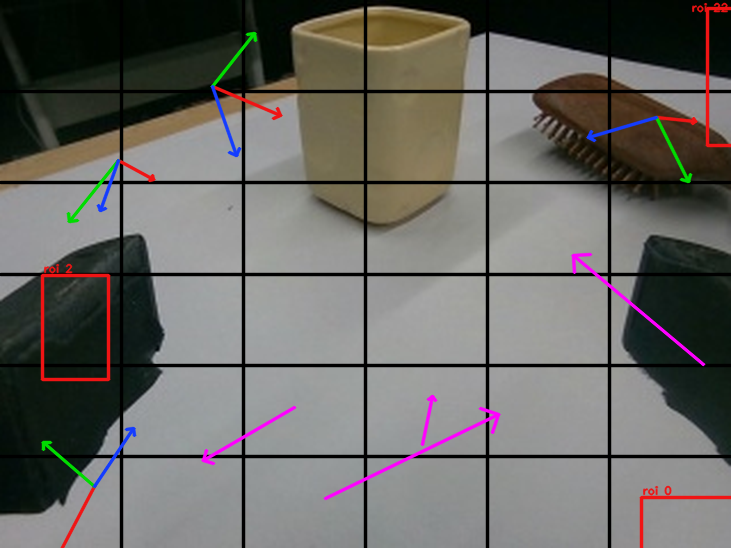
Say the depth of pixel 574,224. Approximately 319 mm
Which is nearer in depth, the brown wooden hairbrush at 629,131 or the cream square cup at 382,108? The cream square cup
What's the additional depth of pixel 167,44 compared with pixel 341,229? Approximately 1359 mm
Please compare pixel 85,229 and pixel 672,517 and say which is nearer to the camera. Pixel 672,517
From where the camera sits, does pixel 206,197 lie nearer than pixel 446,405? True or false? False
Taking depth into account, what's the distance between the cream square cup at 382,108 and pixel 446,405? Approximately 153 mm
